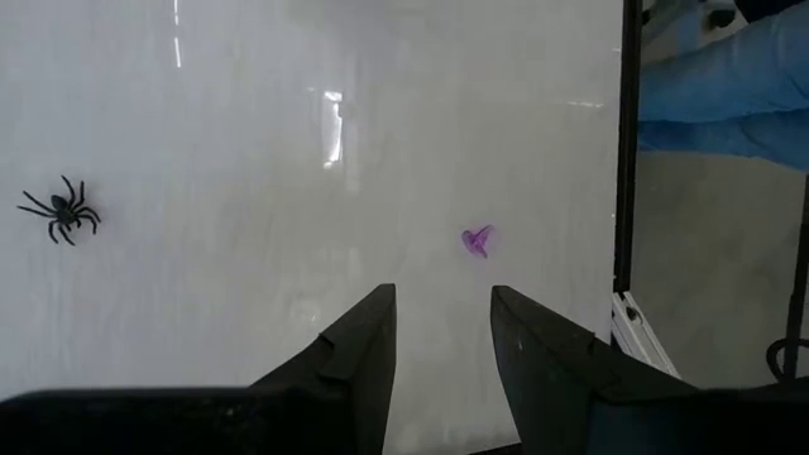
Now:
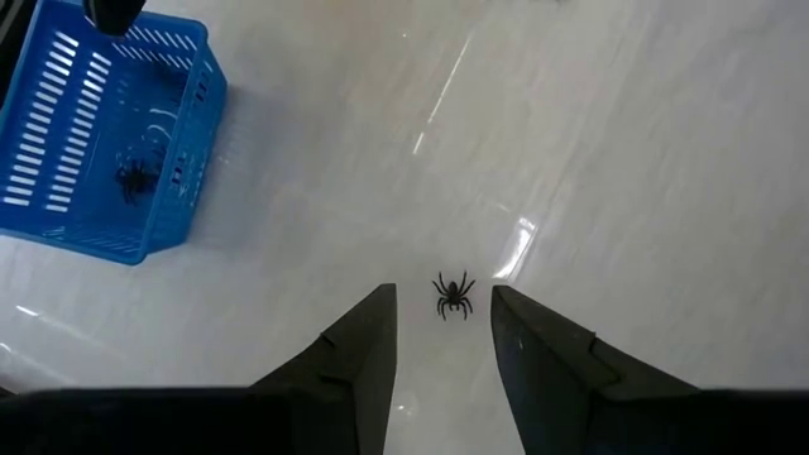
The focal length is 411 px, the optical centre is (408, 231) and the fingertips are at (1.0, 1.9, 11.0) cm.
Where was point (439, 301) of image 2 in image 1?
[51, 226]
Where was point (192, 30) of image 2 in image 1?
out of view
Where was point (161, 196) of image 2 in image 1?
out of view
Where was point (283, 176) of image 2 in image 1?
out of view
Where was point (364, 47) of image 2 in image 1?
out of view
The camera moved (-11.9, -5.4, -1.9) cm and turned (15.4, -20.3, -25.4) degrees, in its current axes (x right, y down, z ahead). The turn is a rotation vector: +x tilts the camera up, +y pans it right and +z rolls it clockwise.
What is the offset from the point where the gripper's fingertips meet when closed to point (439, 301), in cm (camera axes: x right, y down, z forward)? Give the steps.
Match in image 1: (51, 226)
Lens distortion: small
With the camera's turn undone = (51, 226) rotated by (-15.4, 20.3, 25.4) degrees = (258, 230)
Disparity in x = 258 - 439 = -181 px
Pixels from centre = 258 - 408 = -150 px
Depth = (focal length * move right - pixels from centre * move ahead) / disparity = (411 * (-11.9) - (-150) * (-1.9)) / (-181) = (-4890.9 - 285) / (-181) = -5175.9 / (-181) = 28.6 cm
Right of the camera = (x - centre x) * depth / focal length = (439 - 408) * 28.6 / 411 = 2.2 cm
Down from the camera = (y - centre y) * depth / focal length = (301 - 231) * 28.6 / 411 = 4.9 cm
Offset = (right, down, depth) - fingertips = (2.2, 4.9, 28.6) - (1.0, 1.9, 11.0) = (1.2, 3.0, 17.6) cm
Between the fingers? no
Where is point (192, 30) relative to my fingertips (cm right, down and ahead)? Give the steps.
Match in image 1: out of view, so can't triangulate
Depth ≈ 25.1 cm
Right of the camera ≈ -13.3 cm
Down from the camera ≈ -12.4 cm
Offset = (right, down, depth) - fingertips = (-13.3, -12.4, 25.1) - (1.0, 1.9, 11.0) = (-14.3, -14.3, 14.1) cm
Between the fingers? no
